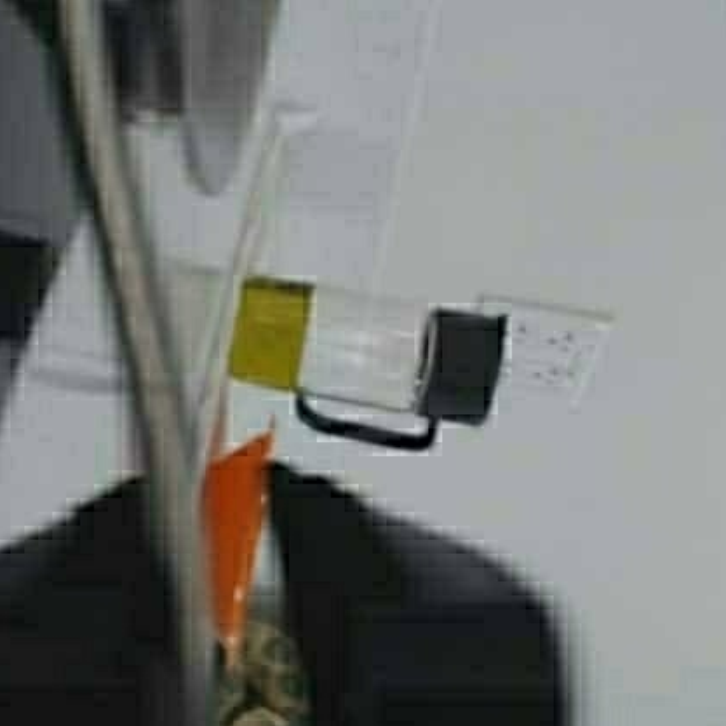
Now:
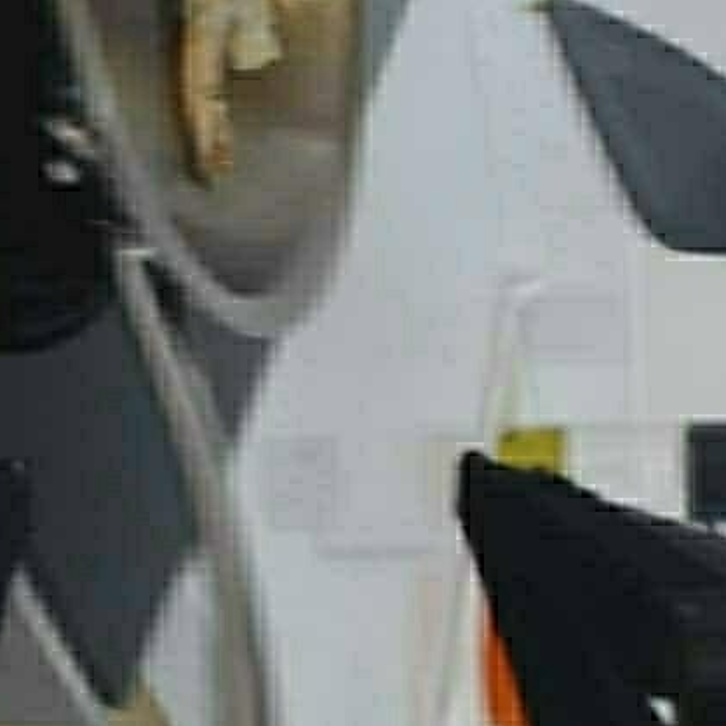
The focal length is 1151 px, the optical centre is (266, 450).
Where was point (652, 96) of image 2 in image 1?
out of view
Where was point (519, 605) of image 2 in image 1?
on the gripper
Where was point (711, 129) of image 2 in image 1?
out of view
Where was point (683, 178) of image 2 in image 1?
out of view
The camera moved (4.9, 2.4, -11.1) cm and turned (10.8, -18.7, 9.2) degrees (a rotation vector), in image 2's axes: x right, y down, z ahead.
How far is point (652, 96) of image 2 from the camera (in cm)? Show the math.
Match in image 1: out of view, so can't triangulate
Depth by eye ≈ 29.0 cm
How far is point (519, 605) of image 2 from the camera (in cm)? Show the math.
Match in image 1: it moves with the camera, so can't triangulate
Depth by eye ≈ 11.5 cm
